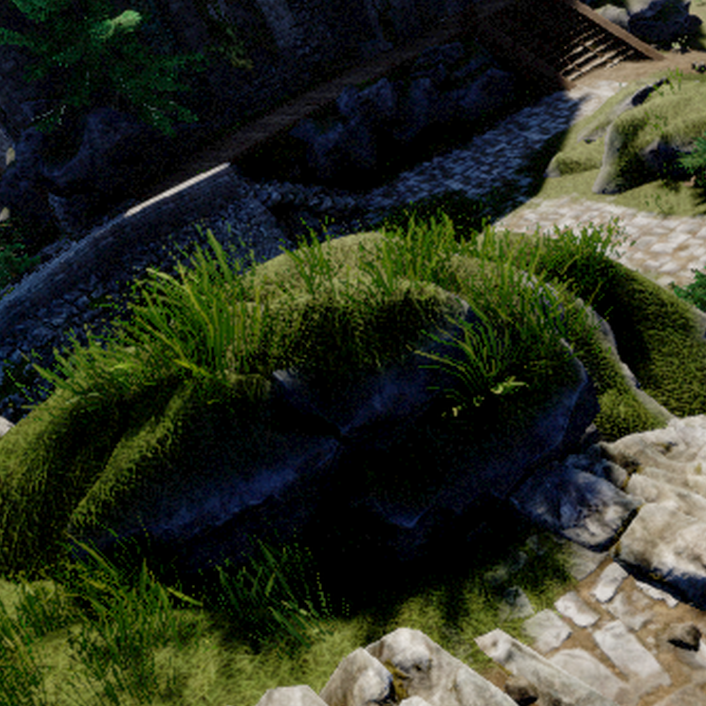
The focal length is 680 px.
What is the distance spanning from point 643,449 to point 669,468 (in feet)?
0.98

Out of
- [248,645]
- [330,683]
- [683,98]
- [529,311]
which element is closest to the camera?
[330,683]

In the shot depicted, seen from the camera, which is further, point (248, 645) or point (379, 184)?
point (379, 184)

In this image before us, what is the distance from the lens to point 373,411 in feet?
15.3

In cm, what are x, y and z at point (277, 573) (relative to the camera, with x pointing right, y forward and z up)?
(-44, 422, -137)

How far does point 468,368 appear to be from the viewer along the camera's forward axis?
4.62 metres

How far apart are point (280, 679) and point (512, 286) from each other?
340cm

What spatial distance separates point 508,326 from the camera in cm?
514

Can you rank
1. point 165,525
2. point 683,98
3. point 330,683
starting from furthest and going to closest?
point 683,98, point 165,525, point 330,683

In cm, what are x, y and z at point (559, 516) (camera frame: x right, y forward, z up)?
(138, 430, -109)

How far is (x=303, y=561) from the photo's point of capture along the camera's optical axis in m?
4.61

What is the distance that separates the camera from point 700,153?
11881 millimetres

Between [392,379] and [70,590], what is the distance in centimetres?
246

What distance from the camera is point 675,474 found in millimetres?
4638

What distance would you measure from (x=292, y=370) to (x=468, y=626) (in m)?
2.04

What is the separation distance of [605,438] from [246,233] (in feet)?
41.8

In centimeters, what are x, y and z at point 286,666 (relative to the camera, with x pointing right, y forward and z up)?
(-35, 381, -178)

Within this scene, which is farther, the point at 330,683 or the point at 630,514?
the point at 630,514

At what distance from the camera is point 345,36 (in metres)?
26.2

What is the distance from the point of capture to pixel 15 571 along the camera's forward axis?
5.19 metres

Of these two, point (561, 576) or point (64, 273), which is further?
point (64, 273)

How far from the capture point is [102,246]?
53.6ft

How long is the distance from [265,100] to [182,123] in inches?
174
